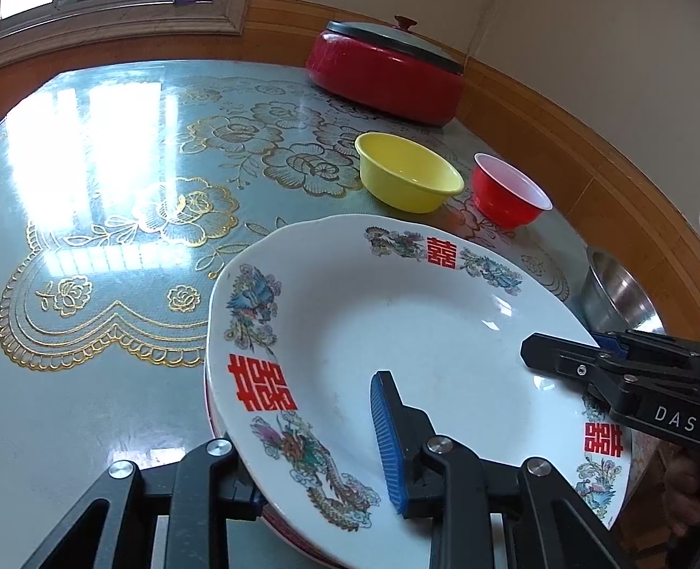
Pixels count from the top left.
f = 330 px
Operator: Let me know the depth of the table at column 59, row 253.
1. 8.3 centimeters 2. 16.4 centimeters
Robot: 2
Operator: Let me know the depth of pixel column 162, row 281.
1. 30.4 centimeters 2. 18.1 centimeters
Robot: 2
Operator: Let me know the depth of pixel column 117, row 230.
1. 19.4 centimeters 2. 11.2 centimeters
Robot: 1
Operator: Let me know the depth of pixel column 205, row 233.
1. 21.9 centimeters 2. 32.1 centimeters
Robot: 1
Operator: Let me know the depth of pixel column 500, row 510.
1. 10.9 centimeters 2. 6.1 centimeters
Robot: 2
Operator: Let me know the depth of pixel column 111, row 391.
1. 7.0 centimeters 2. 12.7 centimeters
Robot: 2
